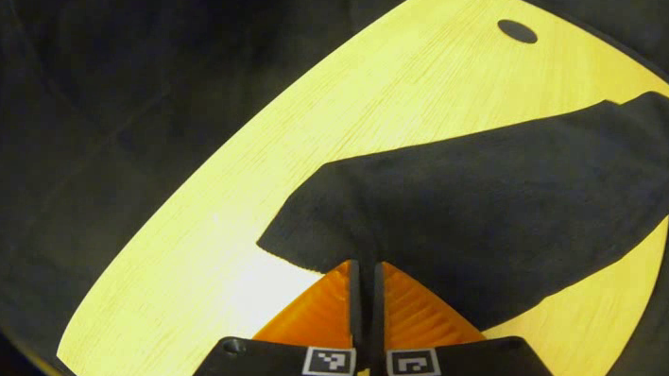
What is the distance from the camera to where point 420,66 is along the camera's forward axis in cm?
23.3

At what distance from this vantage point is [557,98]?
0.673ft

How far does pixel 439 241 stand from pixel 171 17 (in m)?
0.455

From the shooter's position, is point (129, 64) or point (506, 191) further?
point (129, 64)

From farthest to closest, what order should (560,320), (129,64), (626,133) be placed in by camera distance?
(129,64) > (626,133) > (560,320)

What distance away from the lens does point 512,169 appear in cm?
16.9

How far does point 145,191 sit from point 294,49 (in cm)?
44.1

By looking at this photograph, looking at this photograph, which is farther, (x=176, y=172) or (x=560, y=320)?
(x=176, y=172)

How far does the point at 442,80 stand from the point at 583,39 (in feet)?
0.901

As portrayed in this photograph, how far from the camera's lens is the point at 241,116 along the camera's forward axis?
21.84 inches

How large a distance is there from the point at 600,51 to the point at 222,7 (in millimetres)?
584

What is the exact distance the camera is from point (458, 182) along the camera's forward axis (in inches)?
6.59

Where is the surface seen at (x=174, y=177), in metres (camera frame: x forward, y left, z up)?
(0.490, 0.291, 0.011)

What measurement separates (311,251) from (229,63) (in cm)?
45.8

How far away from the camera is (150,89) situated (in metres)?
0.367

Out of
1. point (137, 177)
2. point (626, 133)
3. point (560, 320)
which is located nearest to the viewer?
point (560, 320)

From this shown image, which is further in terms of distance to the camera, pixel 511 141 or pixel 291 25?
pixel 291 25

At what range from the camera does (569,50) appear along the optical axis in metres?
0.239

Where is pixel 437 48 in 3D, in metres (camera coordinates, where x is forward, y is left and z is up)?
(0.244, -0.097, 0.150)

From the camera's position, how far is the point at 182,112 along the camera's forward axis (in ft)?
1.460

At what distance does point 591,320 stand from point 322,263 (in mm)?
178

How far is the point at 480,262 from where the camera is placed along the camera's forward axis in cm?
14.7

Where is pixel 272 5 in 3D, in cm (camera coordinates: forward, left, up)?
(46.5, 13.3, 38.6)
